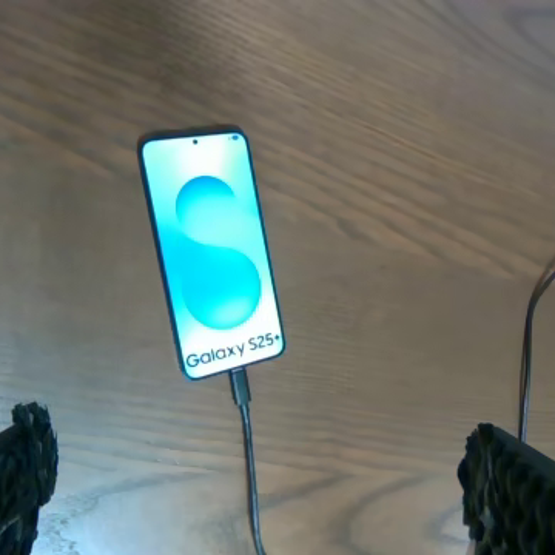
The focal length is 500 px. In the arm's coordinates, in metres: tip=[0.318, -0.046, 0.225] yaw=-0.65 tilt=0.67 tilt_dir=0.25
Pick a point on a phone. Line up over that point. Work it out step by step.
Phone: at (211, 252)
Where the gripper would land: (90, 351)
Error right in the image ≈ 0.074 m
Error up in the image ≈ 0.063 m
Image right, in the arm's axes = (cos(yaw), sin(yaw)) = (cos(-0.65), sin(-0.65)) = (0.796, -0.605)
Image up, in the arm's axes = (-sin(yaw), cos(yaw)) = (0.605, 0.796)
Move = error right × image right + error up × image up = 0.074 × (0.796, -0.605) + 0.063 × (0.605, 0.796) = (0.097, 0.005) m
Goal = tip + move = (0.318, -0.046) + (0.097, 0.005) = (0.415, -0.041) m
Distance to move = √(0.097² + 0.005²) = 0.097 m
Lined up before the move (within 0.02 m)? 0.097 ≥ 0.02, so no
